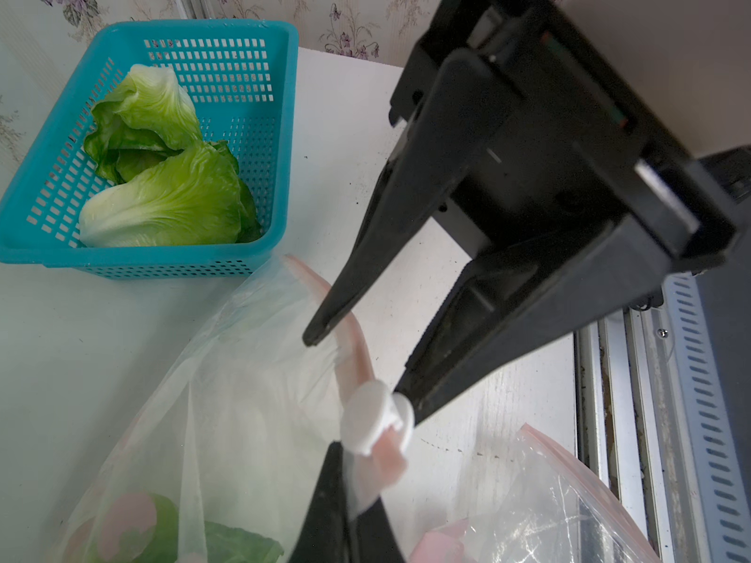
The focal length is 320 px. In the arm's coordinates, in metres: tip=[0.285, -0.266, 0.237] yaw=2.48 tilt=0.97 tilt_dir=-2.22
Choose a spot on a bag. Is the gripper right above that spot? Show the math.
Bag: pixel (561, 519)
Spot straight below the gripper: (354, 459)
Gap right in the image ≈ 0.178 m
Gap up in the image ≈ -0.044 m
Image right, in the arm's axes = (cos(yaw), sin(yaw)) = (cos(2.48), sin(2.48)) = (-0.789, 0.614)
Image up, in the arm's axes = (-sin(yaw), cos(yaw)) = (-0.614, -0.789)
Move = gap right · image right + gap up · image up = 0.178 · (-0.789, 0.614) + (-0.044) · (-0.614, -0.789) = (-0.113, 0.144) m
Goal = tip + move = (0.285, -0.266) + (-0.113, 0.144) = (0.172, -0.122) m
Length of the move = √((-0.113)² + 0.144²) = 0.183 m
Lined up (within 0.02 m)? 0.183 ≥ 0.02, so no
